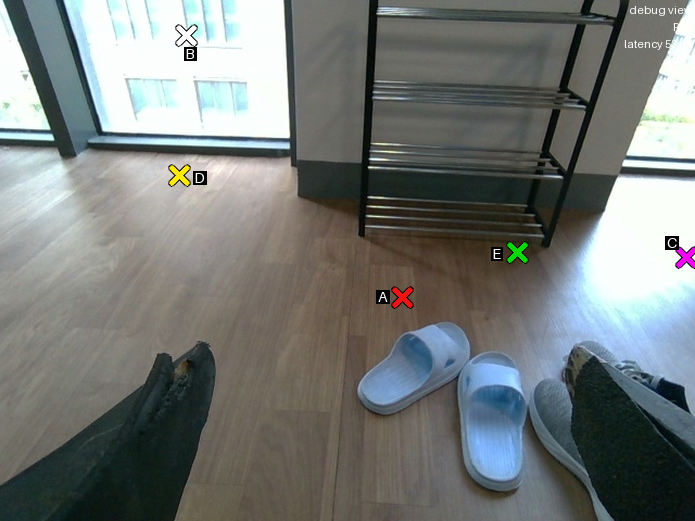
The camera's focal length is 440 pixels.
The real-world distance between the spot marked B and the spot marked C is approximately 1.81 m.
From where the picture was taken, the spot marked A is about 0.92 m away.
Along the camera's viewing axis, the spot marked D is 1.53 m out.
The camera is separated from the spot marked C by 1.05 m.
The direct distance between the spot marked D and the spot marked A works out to 1.01 m.
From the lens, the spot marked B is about 1.68 m away.
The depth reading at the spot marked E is 1.07 m.
